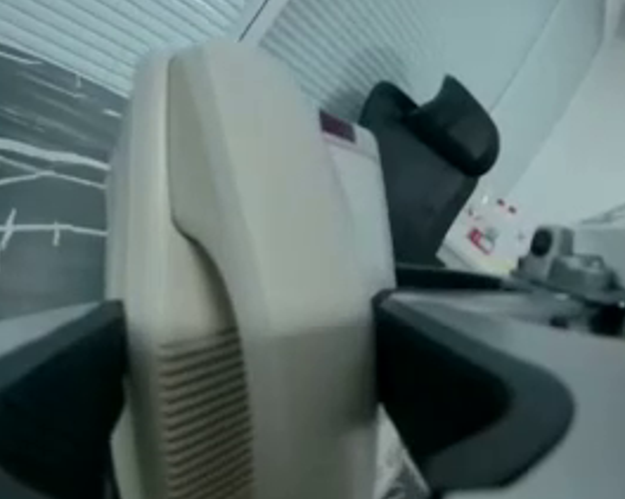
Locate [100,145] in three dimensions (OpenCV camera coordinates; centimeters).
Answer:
(-25.9, -11.8, 37.4)

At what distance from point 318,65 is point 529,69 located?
1334mm

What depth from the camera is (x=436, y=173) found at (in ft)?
3.418

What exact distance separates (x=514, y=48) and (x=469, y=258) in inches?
34.25

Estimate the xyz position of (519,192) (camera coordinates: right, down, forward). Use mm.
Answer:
(1486, -329, 2488)

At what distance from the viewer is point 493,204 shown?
4.618 feet

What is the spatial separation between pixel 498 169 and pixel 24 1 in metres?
2.251

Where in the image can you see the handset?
[240,360]

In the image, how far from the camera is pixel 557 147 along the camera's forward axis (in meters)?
2.369

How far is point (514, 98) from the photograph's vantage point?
1562mm

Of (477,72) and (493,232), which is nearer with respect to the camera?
(477,72)

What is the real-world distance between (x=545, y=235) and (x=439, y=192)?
37.23 inches

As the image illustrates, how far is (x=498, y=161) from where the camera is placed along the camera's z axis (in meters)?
1.940

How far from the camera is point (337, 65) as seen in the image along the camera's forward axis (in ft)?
2.563

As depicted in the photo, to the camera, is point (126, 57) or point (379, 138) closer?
point (126, 57)

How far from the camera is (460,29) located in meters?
0.985

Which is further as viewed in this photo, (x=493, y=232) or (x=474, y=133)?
(x=493, y=232)

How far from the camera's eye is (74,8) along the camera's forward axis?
363 mm
